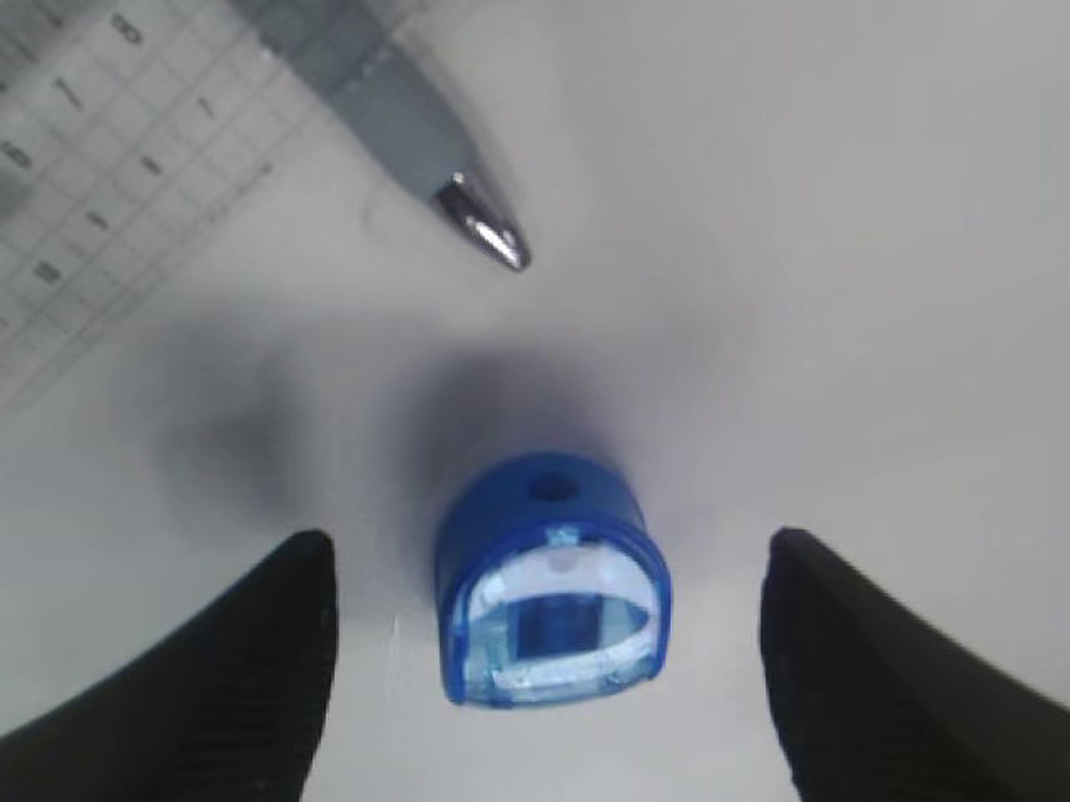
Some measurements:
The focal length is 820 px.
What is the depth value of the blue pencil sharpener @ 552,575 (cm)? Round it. 12 centimetres
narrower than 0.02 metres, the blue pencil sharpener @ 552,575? no
